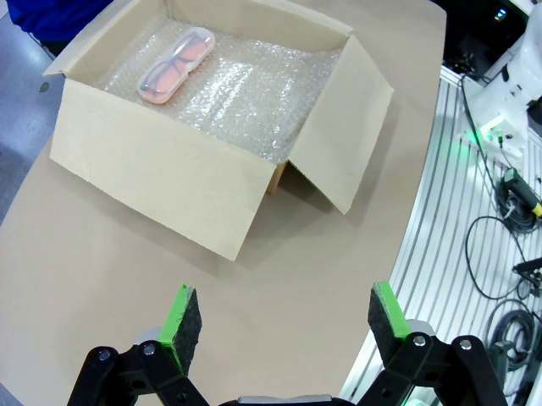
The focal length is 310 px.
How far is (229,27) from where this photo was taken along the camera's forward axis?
0.481 metres

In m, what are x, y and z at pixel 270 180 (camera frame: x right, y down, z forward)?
(0.000, -0.030, 0.340)

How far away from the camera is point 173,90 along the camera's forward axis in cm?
44.1

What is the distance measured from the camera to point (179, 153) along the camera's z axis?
1.135 ft

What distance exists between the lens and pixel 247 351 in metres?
0.366

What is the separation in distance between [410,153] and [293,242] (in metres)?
0.250

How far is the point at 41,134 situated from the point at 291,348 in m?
1.812

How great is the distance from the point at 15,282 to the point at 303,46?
0.606m

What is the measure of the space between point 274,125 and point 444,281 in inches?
18.35

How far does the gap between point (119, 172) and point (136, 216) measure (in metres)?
0.069

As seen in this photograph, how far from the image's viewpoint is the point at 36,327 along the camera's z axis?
13.31 inches

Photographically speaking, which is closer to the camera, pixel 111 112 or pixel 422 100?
pixel 111 112

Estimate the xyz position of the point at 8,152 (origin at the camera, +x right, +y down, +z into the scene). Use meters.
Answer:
(-1.561, -0.328, 1.325)

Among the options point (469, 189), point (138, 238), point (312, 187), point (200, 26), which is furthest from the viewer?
point (469, 189)

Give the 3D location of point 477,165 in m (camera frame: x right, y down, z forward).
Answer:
(0.528, -0.108, 0.656)

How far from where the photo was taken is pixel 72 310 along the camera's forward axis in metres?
0.354

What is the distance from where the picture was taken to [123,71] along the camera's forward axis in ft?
1.480

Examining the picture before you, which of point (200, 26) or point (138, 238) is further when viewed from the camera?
point (200, 26)

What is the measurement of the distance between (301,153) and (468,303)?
52.5cm

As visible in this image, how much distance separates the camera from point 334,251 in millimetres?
413

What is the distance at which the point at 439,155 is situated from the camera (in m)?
0.651

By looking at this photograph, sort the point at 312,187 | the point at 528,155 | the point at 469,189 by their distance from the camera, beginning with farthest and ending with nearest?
the point at 528,155 > the point at 469,189 > the point at 312,187

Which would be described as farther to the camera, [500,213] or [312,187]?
[500,213]
